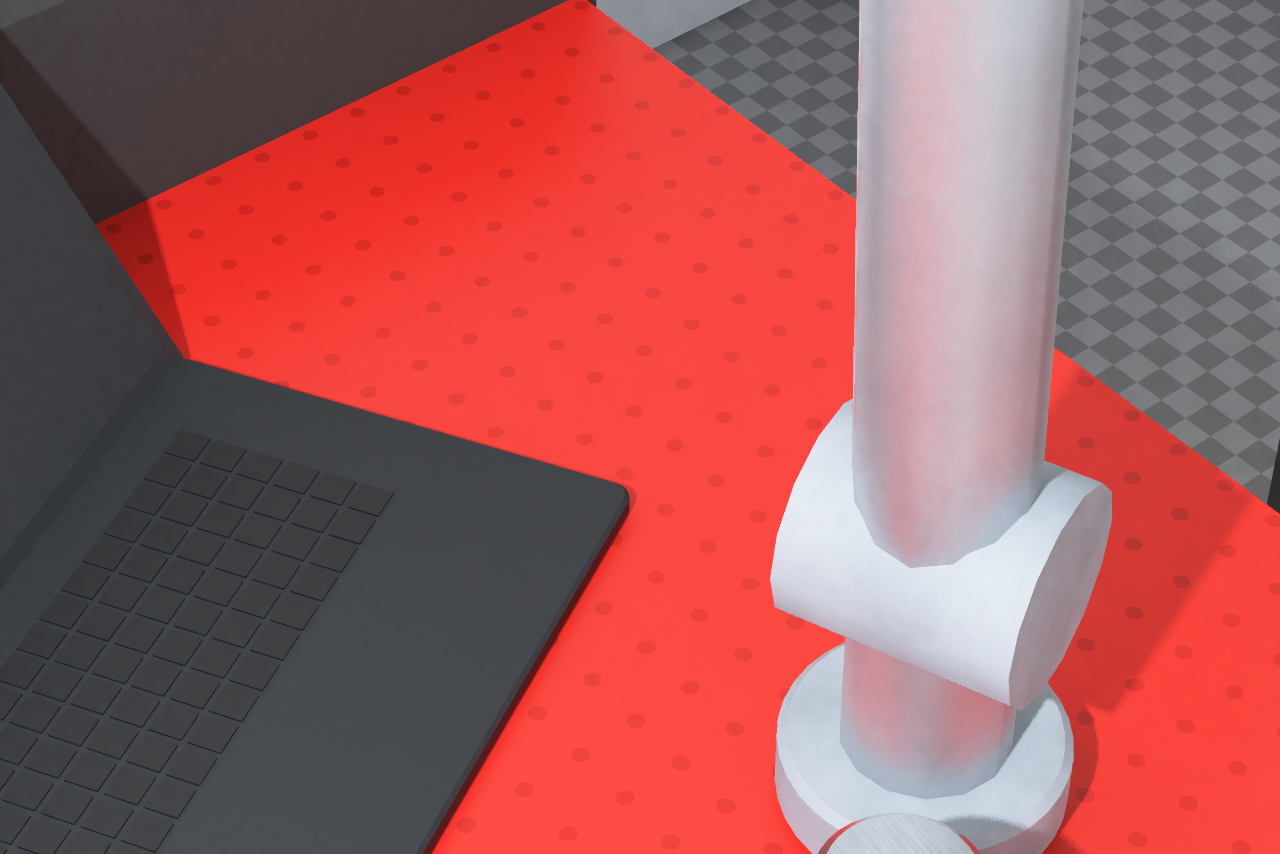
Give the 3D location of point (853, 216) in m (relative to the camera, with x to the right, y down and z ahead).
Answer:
(0.109, -0.108, 1.567)

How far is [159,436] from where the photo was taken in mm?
1434

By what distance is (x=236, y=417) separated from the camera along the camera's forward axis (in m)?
1.444

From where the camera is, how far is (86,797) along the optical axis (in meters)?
1.276

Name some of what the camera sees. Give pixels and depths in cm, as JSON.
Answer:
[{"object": "laptop", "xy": [243, 579], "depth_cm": 136.8}]

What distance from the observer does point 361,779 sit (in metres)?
1.284

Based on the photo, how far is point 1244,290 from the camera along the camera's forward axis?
9.624 ft

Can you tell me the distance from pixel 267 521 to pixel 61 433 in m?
0.105

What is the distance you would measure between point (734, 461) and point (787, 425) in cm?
3.5

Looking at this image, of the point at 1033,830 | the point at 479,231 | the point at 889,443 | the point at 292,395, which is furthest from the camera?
the point at 479,231

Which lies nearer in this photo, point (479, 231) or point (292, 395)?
point (292, 395)

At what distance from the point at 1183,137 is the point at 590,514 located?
1832 mm

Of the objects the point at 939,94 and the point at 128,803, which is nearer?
the point at 939,94

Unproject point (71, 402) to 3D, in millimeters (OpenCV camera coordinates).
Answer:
(-262, -11, 1412)

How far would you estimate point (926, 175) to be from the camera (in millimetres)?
1006

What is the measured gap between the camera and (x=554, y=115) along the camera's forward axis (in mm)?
1628

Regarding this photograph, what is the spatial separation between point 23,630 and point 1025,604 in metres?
0.465

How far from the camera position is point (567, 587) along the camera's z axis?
136.3 cm
